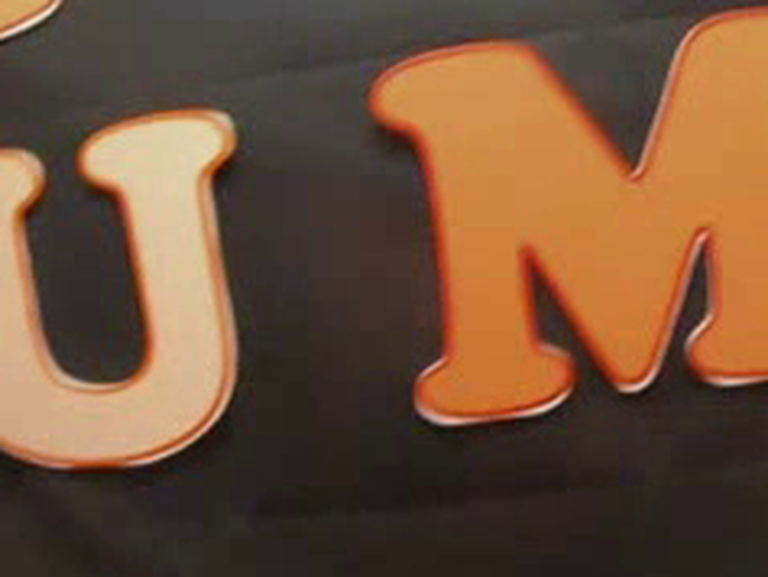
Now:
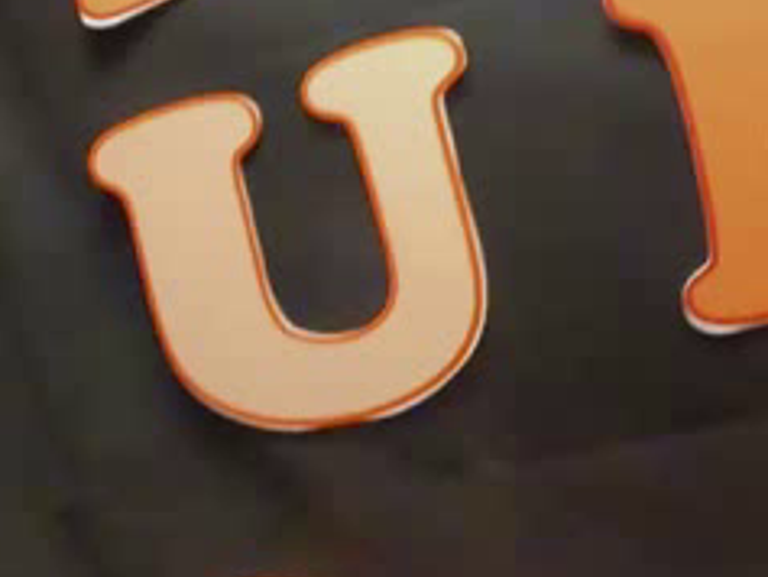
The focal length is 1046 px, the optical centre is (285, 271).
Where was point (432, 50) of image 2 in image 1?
[202, 131]
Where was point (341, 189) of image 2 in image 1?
[110, 253]
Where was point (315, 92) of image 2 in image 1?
[92, 160]
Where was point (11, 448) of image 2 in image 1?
out of view
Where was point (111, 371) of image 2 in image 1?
out of view
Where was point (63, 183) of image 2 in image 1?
out of view
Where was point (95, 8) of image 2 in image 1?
out of view
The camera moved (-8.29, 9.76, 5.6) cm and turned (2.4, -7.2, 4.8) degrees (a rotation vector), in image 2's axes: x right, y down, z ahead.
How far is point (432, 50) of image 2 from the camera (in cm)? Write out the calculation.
Same point in image 1: (202, 131)
Lens distortion: too large to triangulate
Depth ≈ 78.4 cm
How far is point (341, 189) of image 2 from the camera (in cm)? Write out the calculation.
Same point in image 1: (110, 253)
Lens distortion: too large to triangulate
Depth ≈ 80.8 cm
